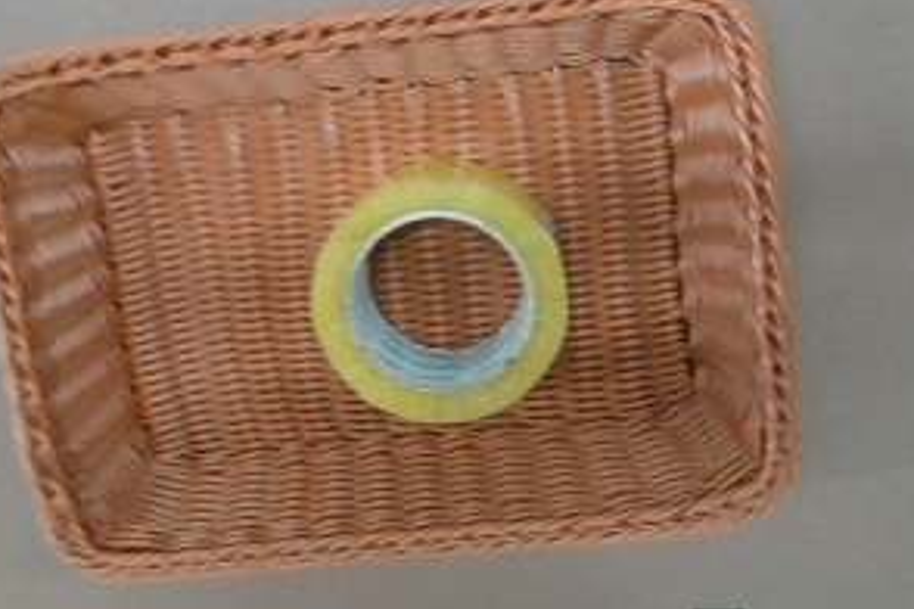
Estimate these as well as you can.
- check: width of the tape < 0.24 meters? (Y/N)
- Y
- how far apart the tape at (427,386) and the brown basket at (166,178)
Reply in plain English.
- The distance from the tape at (427,386) to the brown basket at (166,178) is 0.159 meters.
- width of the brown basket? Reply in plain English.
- The real width of the brown basket is roughly 0.242 meters.
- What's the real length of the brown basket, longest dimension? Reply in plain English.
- At full length, the brown basket measures close to 0.339 meters.
